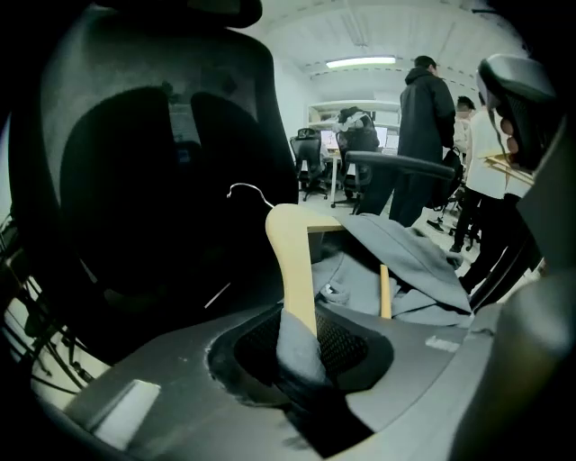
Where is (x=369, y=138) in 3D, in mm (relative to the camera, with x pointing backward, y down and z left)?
(-1116, -971, -820)

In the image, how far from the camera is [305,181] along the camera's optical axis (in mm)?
2123

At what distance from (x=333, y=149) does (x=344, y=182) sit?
1.171 meters

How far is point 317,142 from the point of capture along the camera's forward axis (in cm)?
169.9

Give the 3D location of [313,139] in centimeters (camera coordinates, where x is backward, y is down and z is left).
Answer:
(-166.9, -130.6, -33.4)

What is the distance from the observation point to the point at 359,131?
3.599 feet

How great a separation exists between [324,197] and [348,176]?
832 millimetres

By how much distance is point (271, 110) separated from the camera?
0.237 metres

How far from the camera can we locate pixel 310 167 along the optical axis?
6.450 feet

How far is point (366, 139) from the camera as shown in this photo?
112.6 cm

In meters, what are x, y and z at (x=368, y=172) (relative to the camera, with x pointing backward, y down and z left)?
(-1.343, -0.680, -0.893)

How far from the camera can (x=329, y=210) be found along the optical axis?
74.30 inches

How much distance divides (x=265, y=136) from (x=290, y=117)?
8.211ft

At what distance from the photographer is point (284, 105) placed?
5.673 ft

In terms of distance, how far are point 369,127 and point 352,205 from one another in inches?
42.01

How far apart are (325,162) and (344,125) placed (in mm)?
973

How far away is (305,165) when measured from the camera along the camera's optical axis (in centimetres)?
194.2
